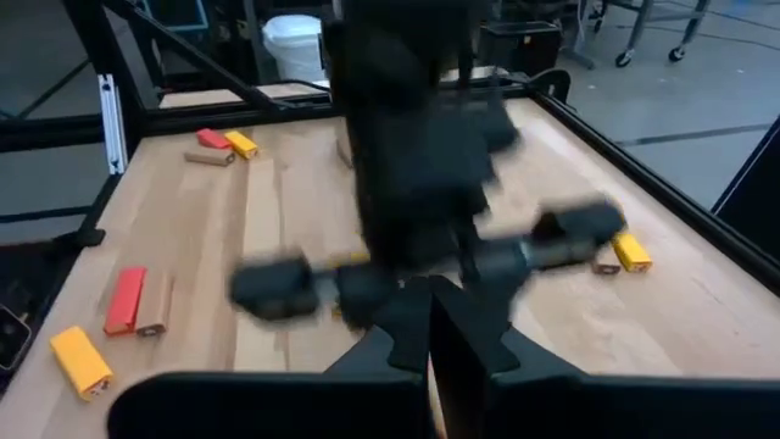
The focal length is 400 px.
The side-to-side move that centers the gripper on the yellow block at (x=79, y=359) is 10.8 in left.
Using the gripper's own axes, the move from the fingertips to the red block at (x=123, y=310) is 10.5 in left, 6.0 in down and 8.7 in forward.
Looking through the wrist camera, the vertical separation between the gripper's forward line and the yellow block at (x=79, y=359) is 6.6 in down.
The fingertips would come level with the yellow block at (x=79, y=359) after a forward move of 6.7 in.
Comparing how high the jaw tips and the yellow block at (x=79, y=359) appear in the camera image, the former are higher.
